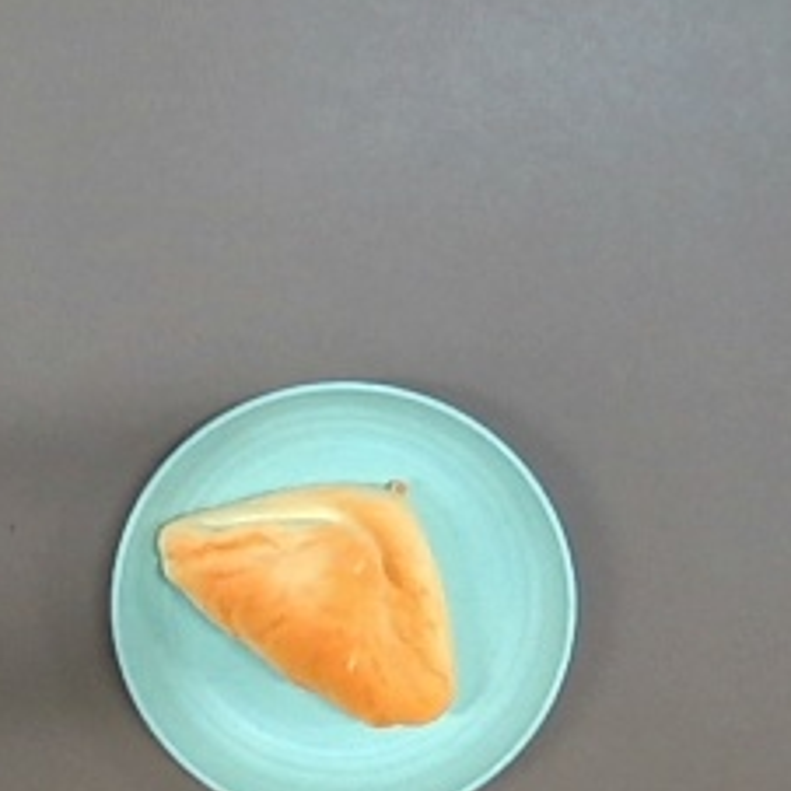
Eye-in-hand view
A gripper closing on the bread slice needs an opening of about 9.9cm.
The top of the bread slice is 4.5cm above the work surface.
